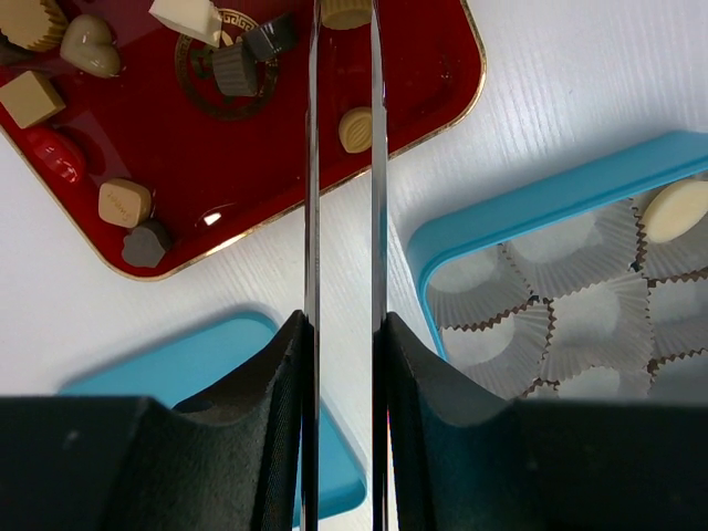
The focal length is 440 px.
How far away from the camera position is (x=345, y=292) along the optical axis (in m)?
0.281

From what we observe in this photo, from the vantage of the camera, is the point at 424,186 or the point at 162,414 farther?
the point at 424,186

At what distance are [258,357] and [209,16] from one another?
0.577ft

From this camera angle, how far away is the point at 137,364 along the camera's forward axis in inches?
11.87

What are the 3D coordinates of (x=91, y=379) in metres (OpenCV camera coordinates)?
(-0.188, 0.080, 0.307)

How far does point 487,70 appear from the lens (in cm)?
23.0

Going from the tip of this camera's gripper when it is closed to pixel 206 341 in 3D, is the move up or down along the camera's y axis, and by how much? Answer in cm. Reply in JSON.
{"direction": "down", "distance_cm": 3.2}

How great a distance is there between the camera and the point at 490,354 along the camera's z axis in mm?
292

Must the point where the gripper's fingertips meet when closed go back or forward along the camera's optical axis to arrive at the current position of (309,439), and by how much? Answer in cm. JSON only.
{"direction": "back", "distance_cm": 3.1}

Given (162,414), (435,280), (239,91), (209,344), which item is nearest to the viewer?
(162,414)

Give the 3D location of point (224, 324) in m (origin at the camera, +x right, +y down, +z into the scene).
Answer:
(-0.087, 0.038, 0.289)

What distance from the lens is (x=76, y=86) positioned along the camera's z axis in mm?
234

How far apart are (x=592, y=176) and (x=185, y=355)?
27.5 centimetres

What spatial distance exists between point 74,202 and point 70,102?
0.055 metres

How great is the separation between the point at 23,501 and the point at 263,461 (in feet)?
0.120

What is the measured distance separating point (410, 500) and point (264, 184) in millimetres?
208

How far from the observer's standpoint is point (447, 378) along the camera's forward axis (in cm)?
9.1

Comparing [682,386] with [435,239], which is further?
[682,386]

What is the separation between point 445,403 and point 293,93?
8.00 inches

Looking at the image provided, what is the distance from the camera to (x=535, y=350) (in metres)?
0.265

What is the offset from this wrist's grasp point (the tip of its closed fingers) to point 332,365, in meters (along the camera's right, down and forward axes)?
(-0.012, 0.050, 0.153)

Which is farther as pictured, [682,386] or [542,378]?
[682,386]

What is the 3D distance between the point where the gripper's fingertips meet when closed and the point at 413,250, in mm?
111

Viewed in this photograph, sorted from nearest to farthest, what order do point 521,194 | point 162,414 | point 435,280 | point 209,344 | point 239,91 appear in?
point 162,414 → point 239,91 → point 521,194 → point 435,280 → point 209,344

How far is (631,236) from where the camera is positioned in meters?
0.236

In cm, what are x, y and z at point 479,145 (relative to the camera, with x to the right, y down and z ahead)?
(7.1, -6.9, 24.5)

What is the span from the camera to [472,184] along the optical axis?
254 millimetres
